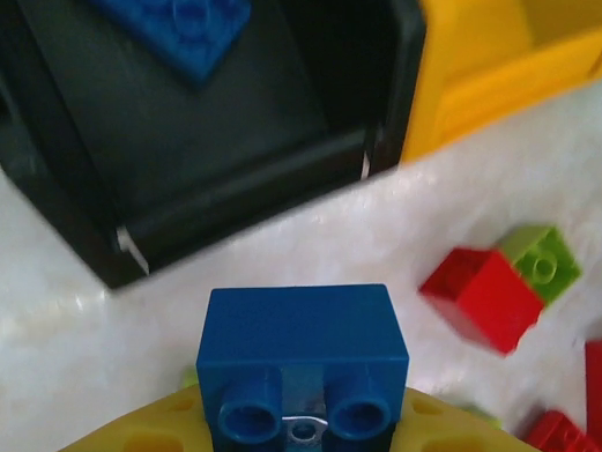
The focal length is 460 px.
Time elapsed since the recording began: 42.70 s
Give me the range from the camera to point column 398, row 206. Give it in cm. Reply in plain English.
Approximately 22.0 cm.
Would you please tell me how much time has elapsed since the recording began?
42.70 s
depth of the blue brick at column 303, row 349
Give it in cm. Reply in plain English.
About 6.8 cm from the camera.
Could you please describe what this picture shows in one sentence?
A gripper holds a blue toy brick above a pale surface, with red and green bricks scattered nearby and a black bin and a yellow bin at the top.
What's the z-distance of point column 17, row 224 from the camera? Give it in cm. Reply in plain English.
17.6 cm from the camera.
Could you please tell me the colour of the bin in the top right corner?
The bin in the top right corner is yellow-orange.
